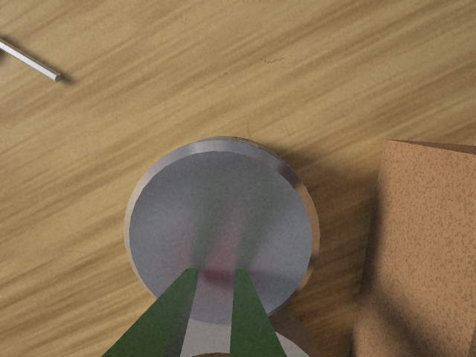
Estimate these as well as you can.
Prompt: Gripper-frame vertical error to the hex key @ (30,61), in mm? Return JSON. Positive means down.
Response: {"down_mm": -93}

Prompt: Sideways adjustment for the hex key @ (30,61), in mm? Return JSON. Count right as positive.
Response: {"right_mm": -92}

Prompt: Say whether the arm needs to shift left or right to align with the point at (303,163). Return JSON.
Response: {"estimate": "right"}

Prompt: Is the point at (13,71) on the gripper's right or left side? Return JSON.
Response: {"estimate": "left"}

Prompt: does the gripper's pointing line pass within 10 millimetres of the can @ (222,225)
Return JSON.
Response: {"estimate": false}

